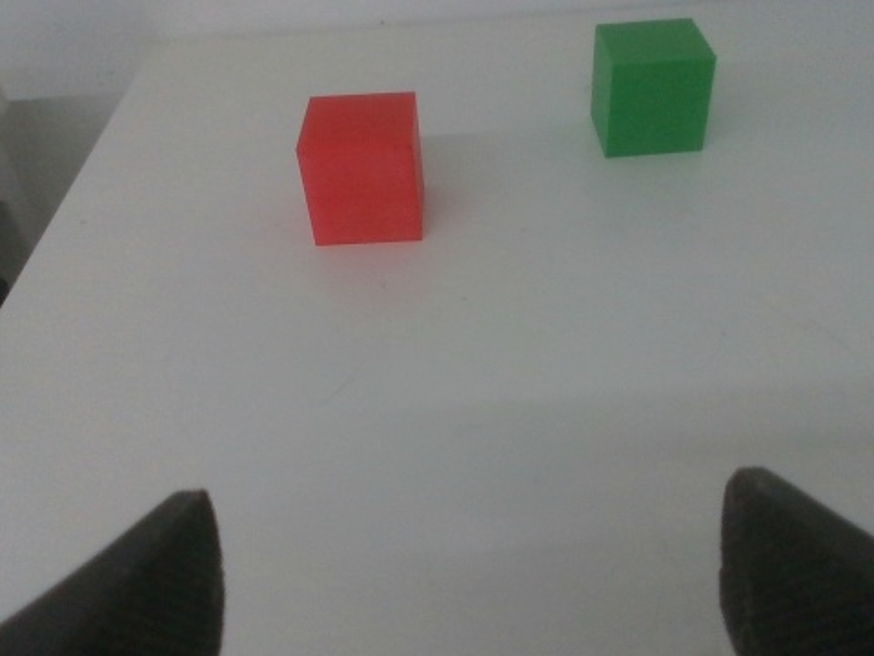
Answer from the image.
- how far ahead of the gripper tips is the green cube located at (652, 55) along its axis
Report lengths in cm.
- 31.8 cm.
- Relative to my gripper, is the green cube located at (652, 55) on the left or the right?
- Right.
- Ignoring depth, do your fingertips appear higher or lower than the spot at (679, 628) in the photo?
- Higher.
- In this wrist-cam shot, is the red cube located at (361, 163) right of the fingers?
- No.
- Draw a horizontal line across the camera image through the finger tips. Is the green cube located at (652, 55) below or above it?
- Above.
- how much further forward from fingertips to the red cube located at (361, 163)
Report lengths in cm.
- 25.3 cm.
